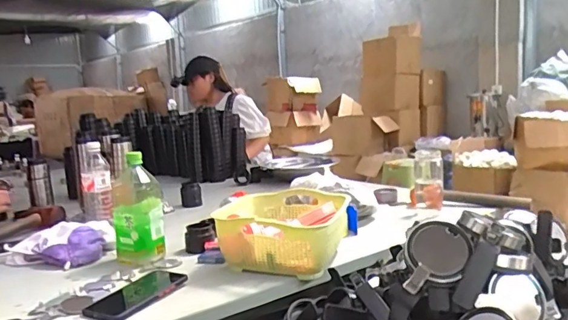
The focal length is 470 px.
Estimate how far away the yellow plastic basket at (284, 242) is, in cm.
91.8
